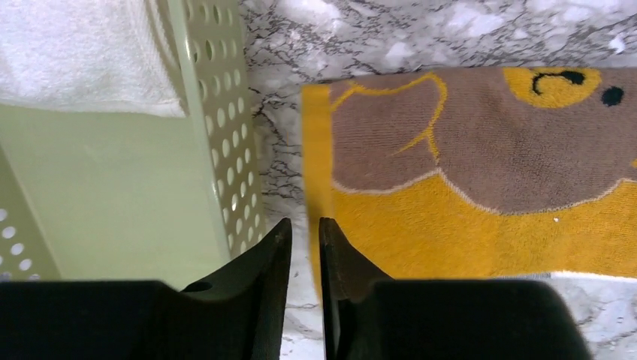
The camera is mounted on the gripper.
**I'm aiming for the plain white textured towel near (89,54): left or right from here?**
left

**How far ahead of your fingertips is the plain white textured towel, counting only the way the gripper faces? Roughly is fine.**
50 mm

